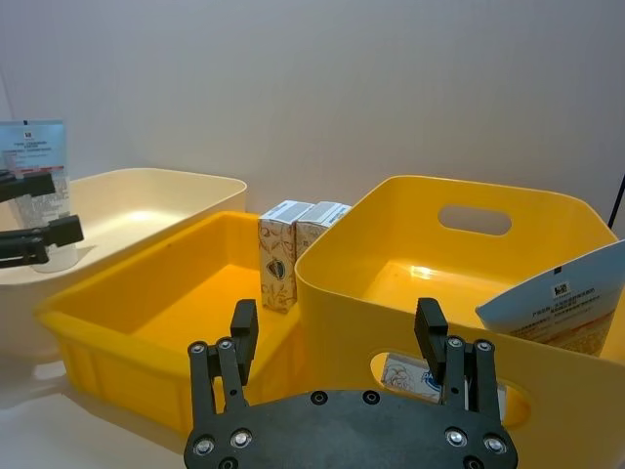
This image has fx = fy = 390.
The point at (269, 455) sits 106 mm from the camera.
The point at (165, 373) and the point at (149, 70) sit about 518 mm from each other.
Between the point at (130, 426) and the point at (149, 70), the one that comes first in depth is the point at (130, 426).
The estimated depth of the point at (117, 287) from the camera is 333 mm.
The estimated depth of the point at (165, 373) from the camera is 221 mm.
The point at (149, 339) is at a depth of 355 mm.
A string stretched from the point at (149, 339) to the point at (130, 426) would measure 99 mm.
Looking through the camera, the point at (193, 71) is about 552 mm away.
